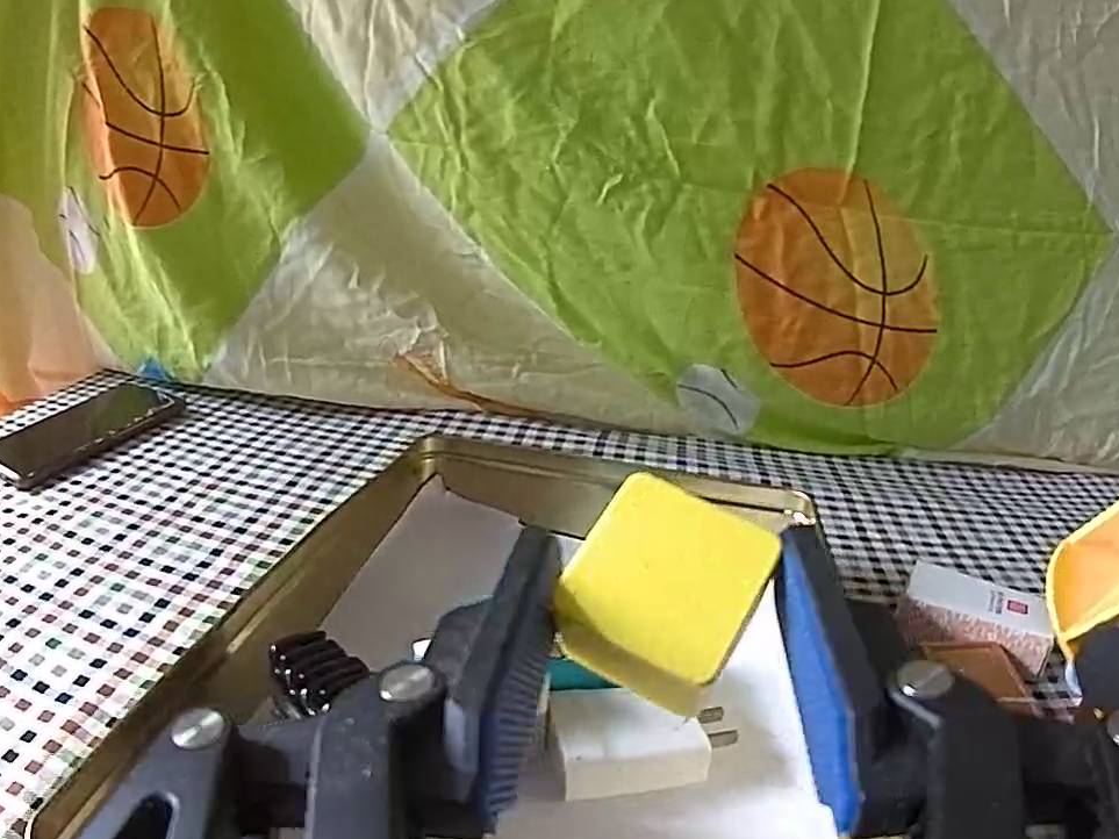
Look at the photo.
<question>Any idea how wide the plain yellow square block at (x=662, y=587) is?</question>
<answer>Looks like 0.028m.</answer>
<question>How much is the distance from the dark phone at (x=62, y=440) to the plain yellow square block at (x=662, y=587)?</question>
<answer>It comes to 0.431m.</answer>
<question>Compare the depth of the dark phone at (x=62, y=440) and the plain yellow square block at (x=662, y=587); which is closer to the camera?</question>
<answer>Pretty sure it's the plain yellow square block.</answer>
<question>Where along the depth axis is the shallow gold-rimmed tin tray at (x=559, y=493), counting from the camera?</question>
<answer>I'd estimate 0.348m.</answer>
